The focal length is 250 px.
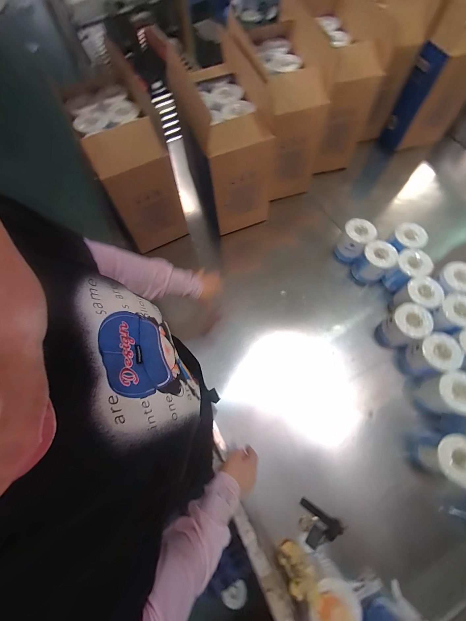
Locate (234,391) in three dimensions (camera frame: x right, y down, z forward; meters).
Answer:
(0.006, 0.266, 0.822)

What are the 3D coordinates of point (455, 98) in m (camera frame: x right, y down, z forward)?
(0.946, -0.903, 1.073)

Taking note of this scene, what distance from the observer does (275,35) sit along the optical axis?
86.0 cm

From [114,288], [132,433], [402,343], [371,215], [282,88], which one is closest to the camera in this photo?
[132,433]

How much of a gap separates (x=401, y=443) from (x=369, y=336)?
315mm

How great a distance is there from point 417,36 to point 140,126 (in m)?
0.980

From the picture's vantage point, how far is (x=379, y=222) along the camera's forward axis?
1036 mm

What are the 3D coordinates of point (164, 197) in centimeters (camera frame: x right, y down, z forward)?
(-21.5, -35.9, 79.8)

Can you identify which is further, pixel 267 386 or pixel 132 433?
pixel 267 386

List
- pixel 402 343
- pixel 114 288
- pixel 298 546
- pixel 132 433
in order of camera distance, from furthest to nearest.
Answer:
1. pixel 402 343
2. pixel 298 546
3. pixel 114 288
4. pixel 132 433

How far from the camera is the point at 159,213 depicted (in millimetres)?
830

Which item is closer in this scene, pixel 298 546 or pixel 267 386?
pixel 298 546

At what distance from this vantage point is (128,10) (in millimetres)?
1353

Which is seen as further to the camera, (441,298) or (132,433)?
(441,298)

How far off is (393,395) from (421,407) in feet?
0.233

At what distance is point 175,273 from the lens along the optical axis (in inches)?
23.28

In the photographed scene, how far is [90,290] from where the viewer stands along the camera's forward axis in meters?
0.269

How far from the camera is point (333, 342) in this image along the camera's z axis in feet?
2.734

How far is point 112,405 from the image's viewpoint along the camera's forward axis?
230 millimetres

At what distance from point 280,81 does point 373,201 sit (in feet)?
1.969

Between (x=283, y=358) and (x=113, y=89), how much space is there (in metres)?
1.019

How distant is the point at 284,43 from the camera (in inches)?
34.42

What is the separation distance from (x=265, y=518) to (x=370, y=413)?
0.407 m
